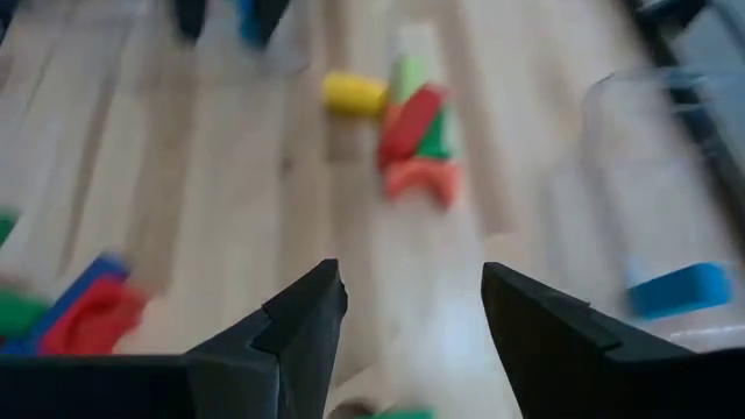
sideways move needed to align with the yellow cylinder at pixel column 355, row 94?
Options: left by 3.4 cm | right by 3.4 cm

left by 3.4 cm

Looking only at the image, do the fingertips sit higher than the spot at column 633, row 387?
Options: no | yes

yes

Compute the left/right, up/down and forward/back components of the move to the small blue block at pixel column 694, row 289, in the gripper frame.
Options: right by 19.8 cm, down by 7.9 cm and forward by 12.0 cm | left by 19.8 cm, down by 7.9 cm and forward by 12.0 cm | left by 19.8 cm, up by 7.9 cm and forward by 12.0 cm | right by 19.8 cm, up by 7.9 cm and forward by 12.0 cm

right by 19.8 cm, down by 7.9 cm and forward by 12.0 cm

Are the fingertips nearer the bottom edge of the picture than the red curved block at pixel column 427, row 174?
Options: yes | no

yes

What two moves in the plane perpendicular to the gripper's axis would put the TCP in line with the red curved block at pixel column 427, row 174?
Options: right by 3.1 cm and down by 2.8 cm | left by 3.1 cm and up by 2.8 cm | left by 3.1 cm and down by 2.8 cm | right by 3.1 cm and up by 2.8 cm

right by 3.1 cm and down by 2.8 cm

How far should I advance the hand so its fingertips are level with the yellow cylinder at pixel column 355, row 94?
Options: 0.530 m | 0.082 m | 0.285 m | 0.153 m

0.285 m

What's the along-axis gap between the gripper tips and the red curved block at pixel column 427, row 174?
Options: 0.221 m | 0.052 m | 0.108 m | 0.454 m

0.221 m

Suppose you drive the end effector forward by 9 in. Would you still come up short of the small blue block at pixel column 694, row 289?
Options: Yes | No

No

